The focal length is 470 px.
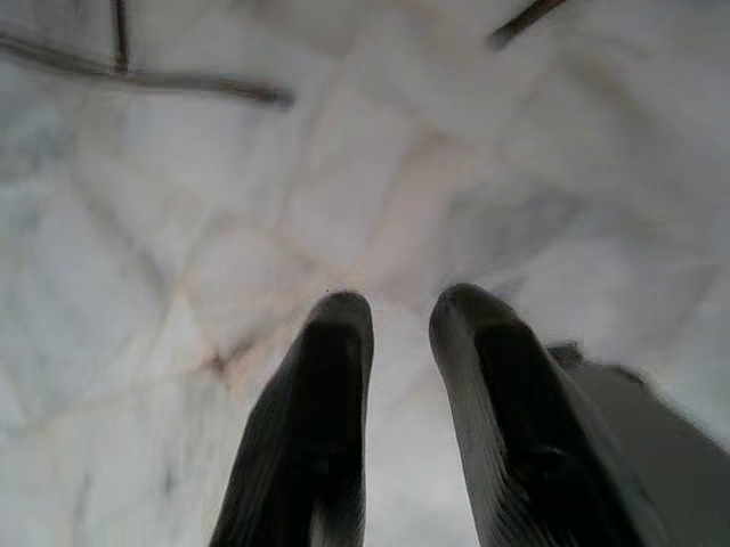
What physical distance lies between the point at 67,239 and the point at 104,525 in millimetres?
507

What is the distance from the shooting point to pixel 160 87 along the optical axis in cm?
69.2

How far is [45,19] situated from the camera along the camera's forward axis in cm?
87.3

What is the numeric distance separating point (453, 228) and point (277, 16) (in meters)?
0.497

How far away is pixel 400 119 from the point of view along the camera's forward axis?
2.528ft

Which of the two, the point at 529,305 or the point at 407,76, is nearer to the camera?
the point at 529,305

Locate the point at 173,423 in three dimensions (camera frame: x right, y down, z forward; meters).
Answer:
(-0.328, 0.246, 0.775)

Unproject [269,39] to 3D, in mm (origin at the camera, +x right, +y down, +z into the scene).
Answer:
(-176, -415, 808)

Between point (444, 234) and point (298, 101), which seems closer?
point (444, 234)

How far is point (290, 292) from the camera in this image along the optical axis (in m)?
0.734

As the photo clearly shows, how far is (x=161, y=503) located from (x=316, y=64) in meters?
0.791

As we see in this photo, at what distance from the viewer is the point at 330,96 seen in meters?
0.789

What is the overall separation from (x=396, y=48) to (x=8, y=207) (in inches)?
30.50

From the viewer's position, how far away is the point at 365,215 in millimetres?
725

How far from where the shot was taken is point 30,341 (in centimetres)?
84.6

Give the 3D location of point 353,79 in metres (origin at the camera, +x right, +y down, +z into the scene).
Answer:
(-0.029, -0.338, 0.792)

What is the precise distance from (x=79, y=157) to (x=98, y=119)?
79mm

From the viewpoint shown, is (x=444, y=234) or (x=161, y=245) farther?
(x=161, y=245)

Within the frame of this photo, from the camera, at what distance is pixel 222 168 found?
787 millimetres

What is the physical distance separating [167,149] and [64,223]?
239 millimetres

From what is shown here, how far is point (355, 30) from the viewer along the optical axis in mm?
802
